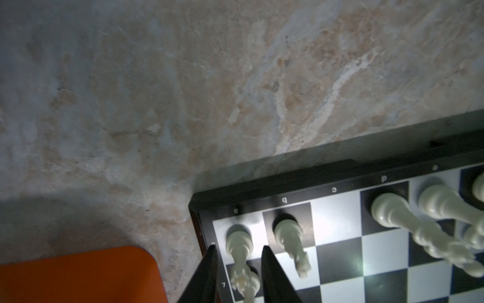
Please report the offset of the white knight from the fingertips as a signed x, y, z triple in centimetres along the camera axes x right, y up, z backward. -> [3.1, 0.6, -0.9]
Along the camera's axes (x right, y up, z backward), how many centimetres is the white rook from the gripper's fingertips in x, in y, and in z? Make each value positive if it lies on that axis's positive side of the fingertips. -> [0.2, 0.1, -1.4]
